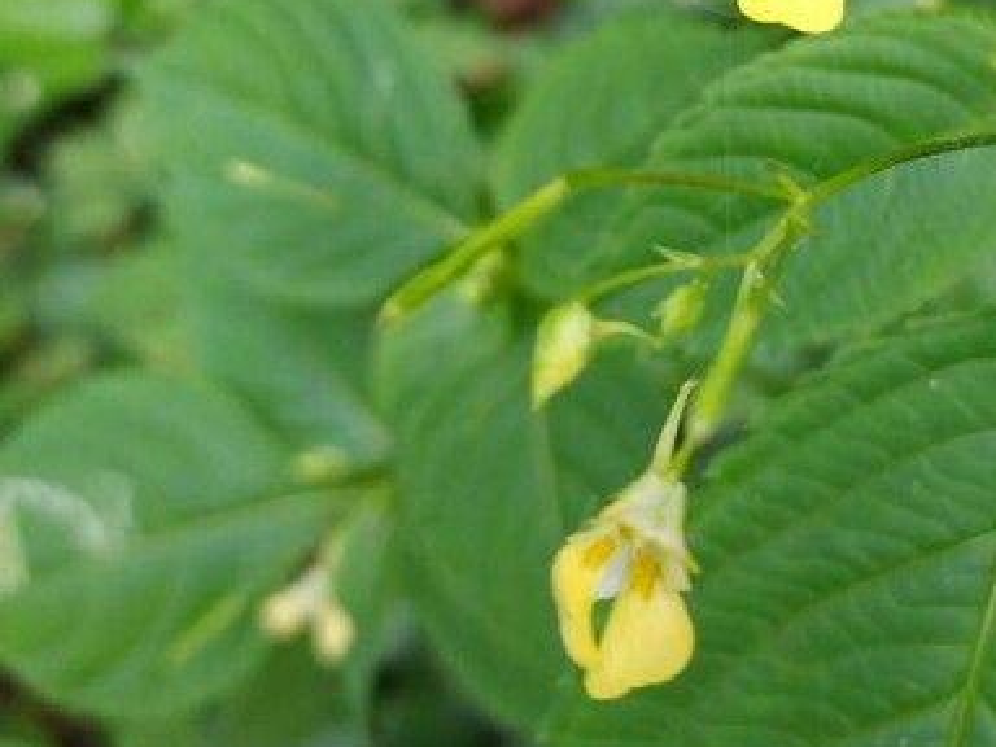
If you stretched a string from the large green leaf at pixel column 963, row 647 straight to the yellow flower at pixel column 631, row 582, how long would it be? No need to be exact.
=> approx. 3 centimeters
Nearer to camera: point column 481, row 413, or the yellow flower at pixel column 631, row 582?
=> the yellow flower at pixel column 631, row 582
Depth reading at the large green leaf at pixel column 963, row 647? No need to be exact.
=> approx. 17 centimeters
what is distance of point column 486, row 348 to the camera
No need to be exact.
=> approx. 22 centimeters
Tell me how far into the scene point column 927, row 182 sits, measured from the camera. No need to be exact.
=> approx. 18 centimeters
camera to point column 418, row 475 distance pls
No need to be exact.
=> approx. 22 centimeters
